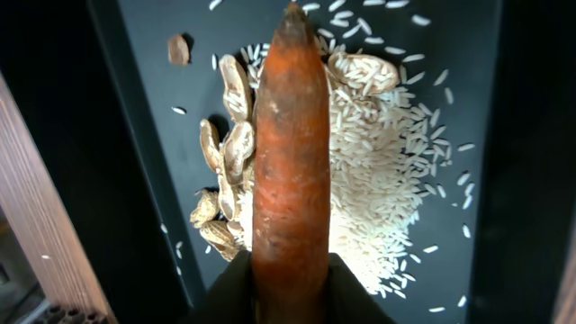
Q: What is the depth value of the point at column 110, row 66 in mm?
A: 146
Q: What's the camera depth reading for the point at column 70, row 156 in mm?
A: 129
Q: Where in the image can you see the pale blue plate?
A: Not in the image.
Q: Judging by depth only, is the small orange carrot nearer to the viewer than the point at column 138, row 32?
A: Yep.
